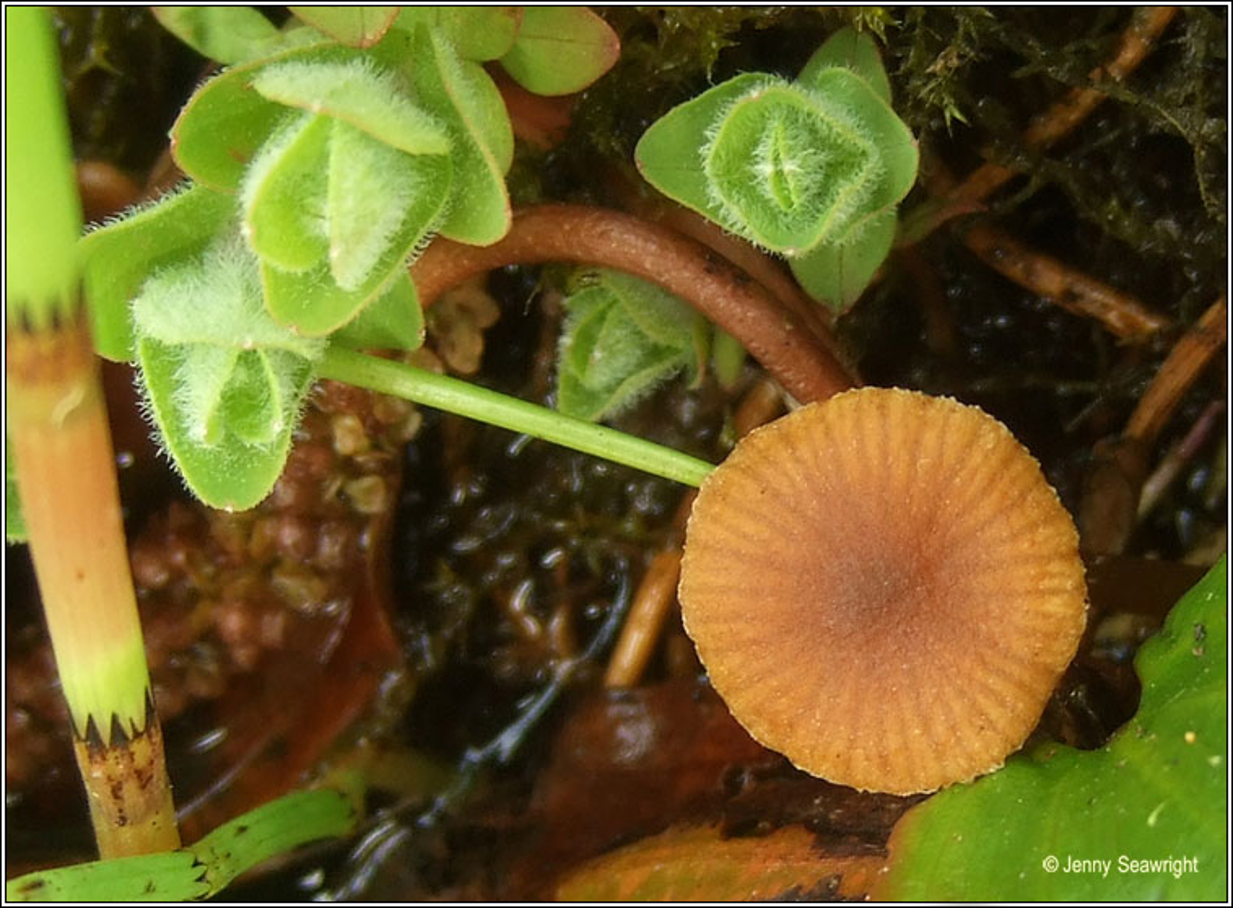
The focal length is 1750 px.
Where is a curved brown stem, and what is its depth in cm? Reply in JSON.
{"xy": [656, 267], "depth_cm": 7.7}
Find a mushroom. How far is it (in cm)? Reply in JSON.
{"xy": [884, 589], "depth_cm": 6.9}
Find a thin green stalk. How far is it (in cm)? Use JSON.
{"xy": [509, 414], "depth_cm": 7.3}
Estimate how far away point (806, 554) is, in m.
0.070
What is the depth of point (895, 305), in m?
0.087
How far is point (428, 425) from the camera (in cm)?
9.0
